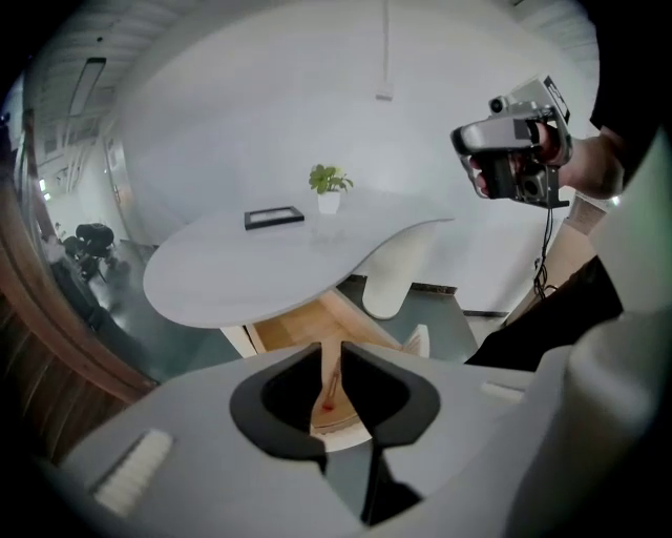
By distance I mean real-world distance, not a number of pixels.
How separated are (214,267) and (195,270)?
0.038 meters

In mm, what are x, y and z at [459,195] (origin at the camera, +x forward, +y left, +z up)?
(835, -845, 471)

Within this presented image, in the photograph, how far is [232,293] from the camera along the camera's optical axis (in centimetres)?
19.5

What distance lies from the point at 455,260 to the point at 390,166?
2.900ft

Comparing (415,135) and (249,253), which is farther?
(415,135)

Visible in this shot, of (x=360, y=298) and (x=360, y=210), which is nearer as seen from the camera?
(x=360, y=210)

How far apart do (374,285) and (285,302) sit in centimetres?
85.5

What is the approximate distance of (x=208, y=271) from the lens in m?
0.227

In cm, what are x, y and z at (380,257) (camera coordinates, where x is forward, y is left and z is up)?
(88.2, -27.7, 5.0)

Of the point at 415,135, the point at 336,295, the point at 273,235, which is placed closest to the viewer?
the point at 273,235

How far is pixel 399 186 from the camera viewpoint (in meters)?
0.886

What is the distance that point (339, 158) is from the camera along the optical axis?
85.2cm

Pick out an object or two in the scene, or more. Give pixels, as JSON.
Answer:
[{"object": "drawer", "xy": [294, 326]}]

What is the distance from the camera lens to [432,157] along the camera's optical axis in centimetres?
74.7

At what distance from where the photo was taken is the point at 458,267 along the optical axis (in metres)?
1.116

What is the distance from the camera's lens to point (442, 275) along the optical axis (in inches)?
46.65

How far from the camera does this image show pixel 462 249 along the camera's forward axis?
1.032 meters

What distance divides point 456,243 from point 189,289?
1.436 m
